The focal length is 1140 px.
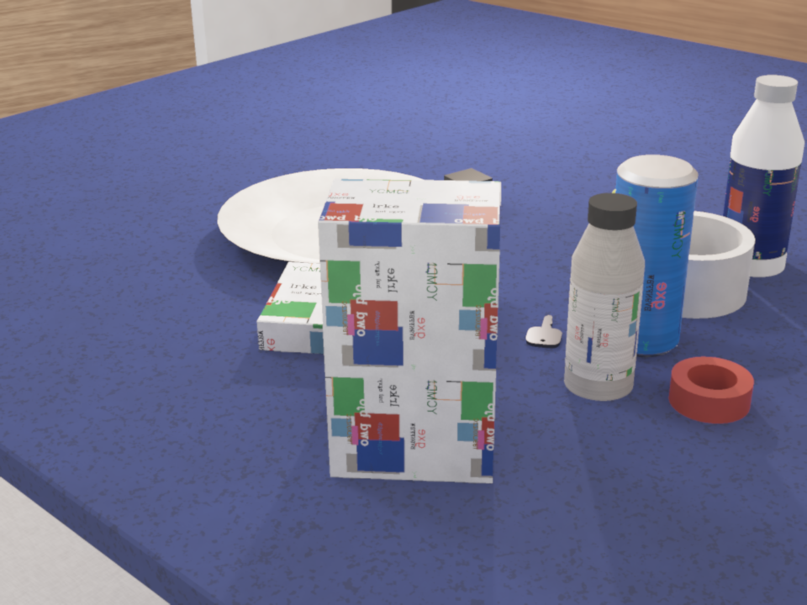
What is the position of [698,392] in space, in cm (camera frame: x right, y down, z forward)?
(18.7, 5.7, 72.3)

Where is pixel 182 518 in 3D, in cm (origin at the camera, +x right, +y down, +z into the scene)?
(-12.5, 12.3, 64.6)

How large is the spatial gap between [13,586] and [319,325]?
1226mm

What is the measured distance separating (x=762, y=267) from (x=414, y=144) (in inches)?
16.74

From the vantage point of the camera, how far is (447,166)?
3.740ft

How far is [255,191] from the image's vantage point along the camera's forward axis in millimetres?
1033

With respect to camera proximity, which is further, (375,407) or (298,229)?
(298,229)

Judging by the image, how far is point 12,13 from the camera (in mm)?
3243

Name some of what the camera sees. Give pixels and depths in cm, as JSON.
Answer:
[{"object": "key", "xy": [544, 335], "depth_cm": 82.4}]

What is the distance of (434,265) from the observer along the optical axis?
1.996 feet

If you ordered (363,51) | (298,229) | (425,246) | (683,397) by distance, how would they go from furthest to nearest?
(363,51)
(298,229)
(683,397)
(425,246)

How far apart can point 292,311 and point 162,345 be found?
0.321 feet

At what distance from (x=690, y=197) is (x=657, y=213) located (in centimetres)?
2.5

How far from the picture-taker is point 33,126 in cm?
126.7

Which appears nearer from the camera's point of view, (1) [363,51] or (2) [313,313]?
(2) [313,313]

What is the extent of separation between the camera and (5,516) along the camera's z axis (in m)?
1.957

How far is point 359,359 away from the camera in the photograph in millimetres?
639

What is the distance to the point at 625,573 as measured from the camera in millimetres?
601
